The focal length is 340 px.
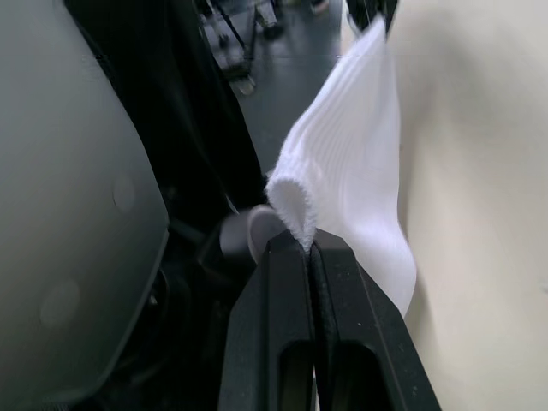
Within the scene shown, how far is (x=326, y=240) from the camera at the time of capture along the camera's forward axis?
78 mm

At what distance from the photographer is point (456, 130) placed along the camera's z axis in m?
0.223

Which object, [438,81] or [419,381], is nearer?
[419,381]

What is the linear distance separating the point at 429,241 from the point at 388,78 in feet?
0.320

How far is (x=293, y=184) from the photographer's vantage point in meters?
0.079

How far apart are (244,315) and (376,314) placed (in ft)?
0.079

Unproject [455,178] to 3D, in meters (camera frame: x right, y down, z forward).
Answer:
(0.110, -0.015, 0.201)

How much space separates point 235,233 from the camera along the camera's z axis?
1.195 feet

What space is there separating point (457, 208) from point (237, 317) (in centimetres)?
17.2

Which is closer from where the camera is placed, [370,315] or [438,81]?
[370,315]

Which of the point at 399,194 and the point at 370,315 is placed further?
the point at 399,194

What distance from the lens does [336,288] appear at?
0.211 ft

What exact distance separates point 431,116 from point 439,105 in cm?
1.2

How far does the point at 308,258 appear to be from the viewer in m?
0.076

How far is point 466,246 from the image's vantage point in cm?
17.6

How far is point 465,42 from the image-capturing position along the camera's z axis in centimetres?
28.0

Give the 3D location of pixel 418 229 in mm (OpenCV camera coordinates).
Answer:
(83, 15, 192)

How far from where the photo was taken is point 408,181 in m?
0.214

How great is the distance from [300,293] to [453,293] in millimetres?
135

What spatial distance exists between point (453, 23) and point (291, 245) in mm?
329

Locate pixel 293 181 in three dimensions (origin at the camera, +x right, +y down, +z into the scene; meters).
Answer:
(0.005, -0.005, 0.079)
